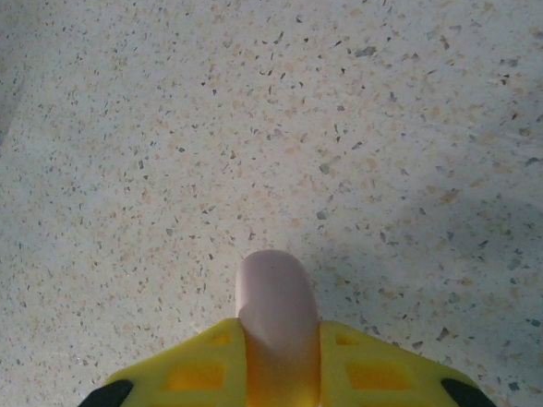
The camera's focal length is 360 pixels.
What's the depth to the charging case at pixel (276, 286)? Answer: The charging case at pixel (276, 286) sits about 89 mm away.
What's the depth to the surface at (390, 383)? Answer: The surface at (390, 383) sits about 70 mm away.
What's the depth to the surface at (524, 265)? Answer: The surface at (524, 265) sits about 101 mm away.
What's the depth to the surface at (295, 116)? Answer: The surface at (295, 116) sits about 142 mm away.
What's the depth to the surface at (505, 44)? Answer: The surface at (505, 44) sits about 107 mm away.
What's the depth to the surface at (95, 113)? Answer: The surface at (95, 113) sits about 209 mm away.
